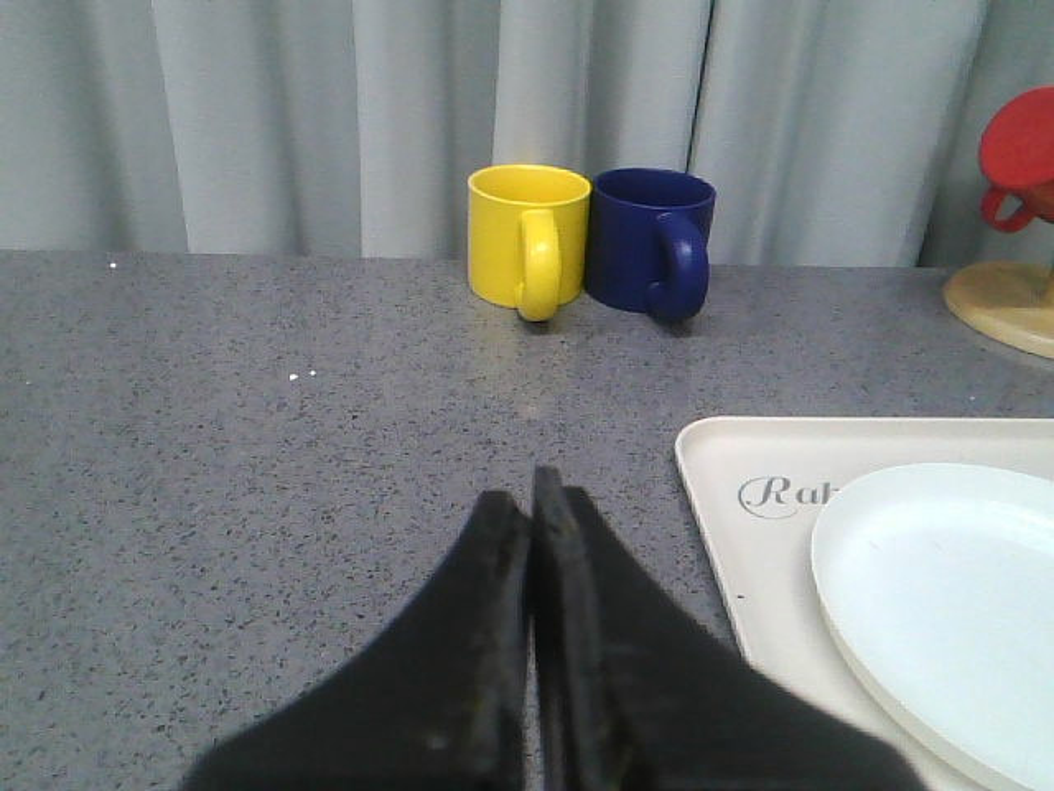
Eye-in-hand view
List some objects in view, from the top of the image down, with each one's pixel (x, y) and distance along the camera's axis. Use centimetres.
yellow mug: [529, 223]; 54.0 cm
dark blue mug: [649, 231]; 55.3 cm
wooden mug holder: [1008, 302]; 60.6 cm
beige tray: [756, 488]; 41.7 cm
white plate: [934, 580]; 36.6 cm

